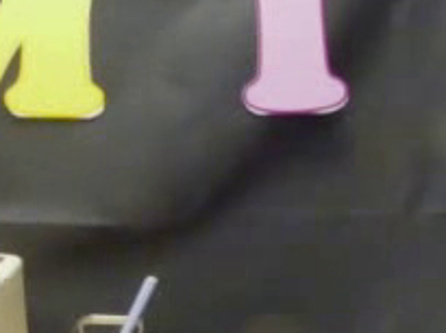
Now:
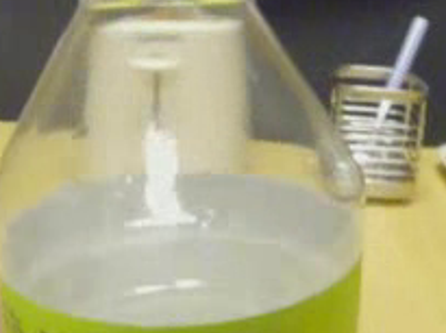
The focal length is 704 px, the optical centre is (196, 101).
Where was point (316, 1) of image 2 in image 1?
[102, 250]
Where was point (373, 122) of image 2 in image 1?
out of view
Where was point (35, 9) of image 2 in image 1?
out of view
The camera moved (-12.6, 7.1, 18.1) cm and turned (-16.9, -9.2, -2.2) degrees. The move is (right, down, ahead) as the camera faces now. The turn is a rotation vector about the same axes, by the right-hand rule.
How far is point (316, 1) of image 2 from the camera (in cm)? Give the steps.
In image 1: (102, 250)
Lens distortion: too large to triangulate
Depth ≈ 76.8 cm
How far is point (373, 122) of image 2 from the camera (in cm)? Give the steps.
In image 1: out of view, so can't triangulate
Depth ≈ 56.9 cm
